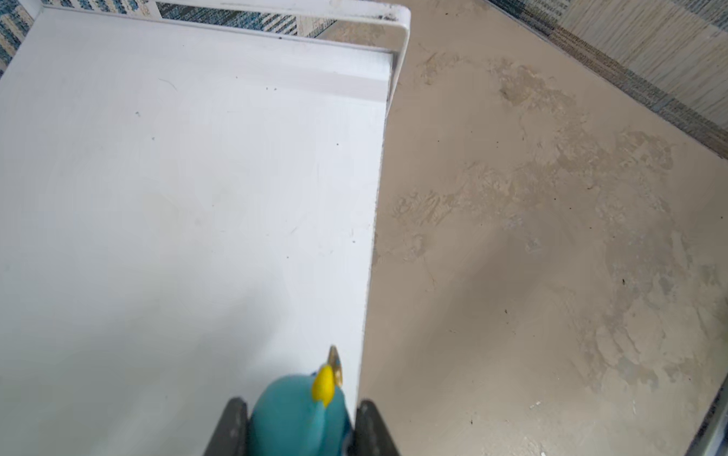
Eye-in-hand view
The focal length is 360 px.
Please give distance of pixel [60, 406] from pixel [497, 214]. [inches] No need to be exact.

21 inches.

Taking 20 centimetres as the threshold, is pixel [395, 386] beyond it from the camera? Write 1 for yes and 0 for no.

1

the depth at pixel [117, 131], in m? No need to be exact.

0.16 metres.

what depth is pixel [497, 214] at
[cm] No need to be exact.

55 centimetres.

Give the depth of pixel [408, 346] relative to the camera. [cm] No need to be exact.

47 centimetres.

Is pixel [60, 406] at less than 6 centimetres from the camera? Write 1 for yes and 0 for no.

0

